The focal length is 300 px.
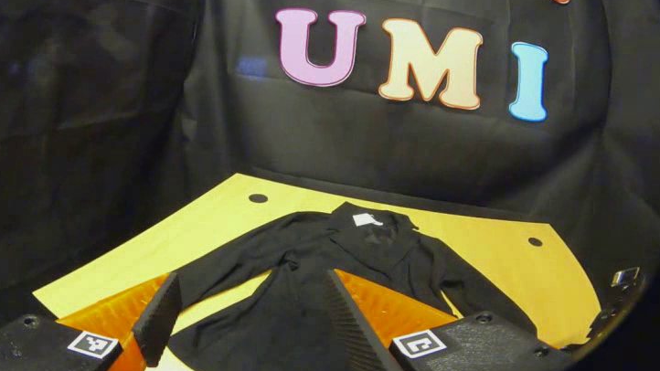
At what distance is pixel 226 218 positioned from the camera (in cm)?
62.3

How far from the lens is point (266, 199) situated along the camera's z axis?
2.441 feet

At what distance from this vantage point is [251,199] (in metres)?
0.729

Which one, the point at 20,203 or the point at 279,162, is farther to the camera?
the point at 279,162

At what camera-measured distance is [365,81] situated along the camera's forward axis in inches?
33.89

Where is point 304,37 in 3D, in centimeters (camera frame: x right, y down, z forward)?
(-6.0, -54.8, 83.3)

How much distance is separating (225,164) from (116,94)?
0.520m

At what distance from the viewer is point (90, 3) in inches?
14.13

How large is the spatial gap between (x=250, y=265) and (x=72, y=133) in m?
0.522

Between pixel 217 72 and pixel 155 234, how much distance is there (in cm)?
70.9

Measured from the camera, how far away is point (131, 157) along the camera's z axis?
0.688 metres

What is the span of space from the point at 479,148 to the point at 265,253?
0.768 meters

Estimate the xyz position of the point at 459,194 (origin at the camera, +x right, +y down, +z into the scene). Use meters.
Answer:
(0.457, 0.051, 0.950)

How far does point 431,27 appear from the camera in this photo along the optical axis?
2.503ft

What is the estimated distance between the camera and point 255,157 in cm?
99.6

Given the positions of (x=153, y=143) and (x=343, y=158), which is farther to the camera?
(x=343, y=158)

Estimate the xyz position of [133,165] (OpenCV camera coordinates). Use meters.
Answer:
(-0.571, -0.047, 0.710)

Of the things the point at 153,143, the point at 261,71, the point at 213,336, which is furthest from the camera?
the point at 261,71

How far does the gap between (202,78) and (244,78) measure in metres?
0.162

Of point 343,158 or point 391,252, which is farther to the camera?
point 343,158

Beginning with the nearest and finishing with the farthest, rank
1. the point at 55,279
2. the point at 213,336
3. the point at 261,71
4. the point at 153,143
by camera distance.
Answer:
the point at 213,336
the point at 55,279
the point at 153,143
the point at 261,71

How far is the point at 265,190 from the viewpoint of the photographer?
2.602 ft
